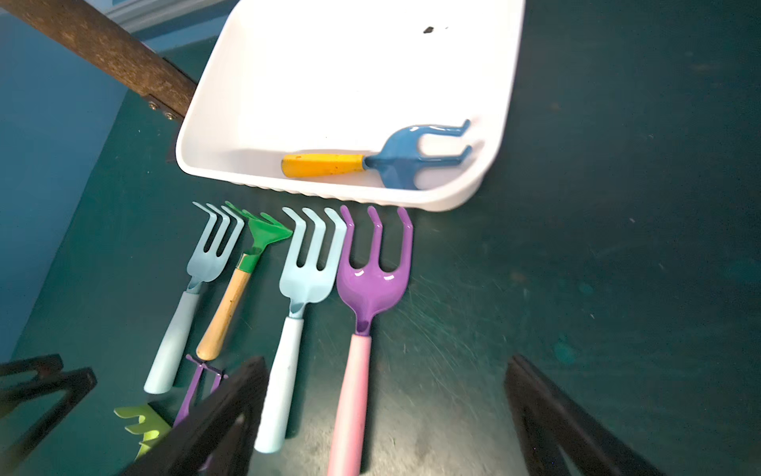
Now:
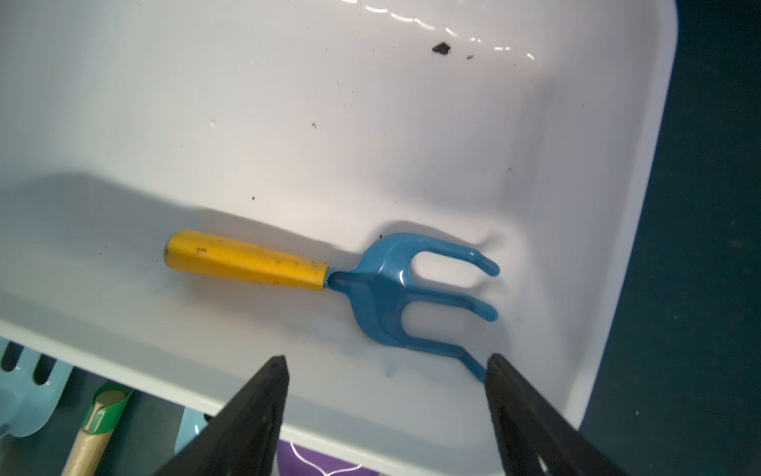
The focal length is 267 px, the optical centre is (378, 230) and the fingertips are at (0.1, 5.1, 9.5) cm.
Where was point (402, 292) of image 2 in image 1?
[412, 162]
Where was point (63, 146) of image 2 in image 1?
[238, 137]
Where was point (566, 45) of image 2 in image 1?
out of view
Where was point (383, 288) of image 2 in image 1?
[400, 163]
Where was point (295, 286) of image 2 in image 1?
[347, 169]
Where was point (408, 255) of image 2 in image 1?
[414, 138]
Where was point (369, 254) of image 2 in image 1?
[388, 143]
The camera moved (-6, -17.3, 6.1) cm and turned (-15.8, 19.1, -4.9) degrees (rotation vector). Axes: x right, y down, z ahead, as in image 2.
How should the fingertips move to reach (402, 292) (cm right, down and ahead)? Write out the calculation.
In image 1: (412, 162)
Lens distortion: small
Without the rotation = (412, 162) rotated by (15.8, -19.1, 4.9) degrees = (330, 73)
Disparity in y = 73 - 292 = -219 px
Pixels from centre = 73 - 230 = -157 px
Depth = (focal length · move down - pixels from centre · move ahead) / disparity = (267 · (-17.3) - (-157) · 6.1) / (-219) = (-4619.1 - (-957.7)) / (-219) = -3661.4 / (-219) = 16.7 cm
Right of the camera ≈ 1.5 cm
Down from the camera ≈ 3.6 cm
From the fingertips = (right, down, depth) - fingertips = (1.5, 3.6, 16.7) - (0.1, 5.1, 9.5) = (1.4, -1.5, 7.2) cm
Is that point where the fingertips would close? no
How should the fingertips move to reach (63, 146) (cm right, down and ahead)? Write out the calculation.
In image 1: (238, 137)
Lens distortion: small
Without the rotation = (238, 137) rotated by (15.8, -19.1, 4.9) degrees = (63, -33)
Disparity in y = -33 - 146 = -179 px
Pixels from centre = -33 - 230 = -263 px
Depth = (focal length · move down - pixels from centre · move ahead) / disparity = (267 · (-17.3) - (-263) · 6.1) / (-179) = (-4619.1 - (-1604.3)) / (-179) = -3014.8 / (-179) = 16.8 cm
Right of the camera ≈ -19.9 cm
Down from the camera ≈ -5.0 cm
From the fingertips = (right, down, depth) - fingertips = (-19.9, -5.0, 16.8) - (0.1, 5.1, 9.5) = (-20.0, -10.1, 7.3) cm
Is that point where the fingertips would close? no
